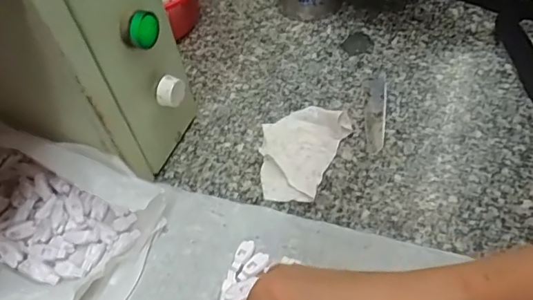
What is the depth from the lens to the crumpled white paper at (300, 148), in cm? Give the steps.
Opposite edges: (309, 106), (309, 202)
Actual size parallel to the image plane ≈ 8.8 cm
Size in pixels = 202 − 106 = 96 px
Focal length ≈ 480 px
Depth = focal length × actual size ÷ size in pixels = 480 × 8.8 ÷ 96 = 44.0 cm
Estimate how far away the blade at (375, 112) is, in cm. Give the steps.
Opposite edges: (380, 72), (376, 153)
Actual size parallel to the image plane ≈ 7.9 cm
Size in pixels = √((380 − 376)² + (153 − 72)²) = 81 px
Depth = focal length × actual size ÷ size in pixels = 480 × 7.9 ÷ 81 = 46.8 cm
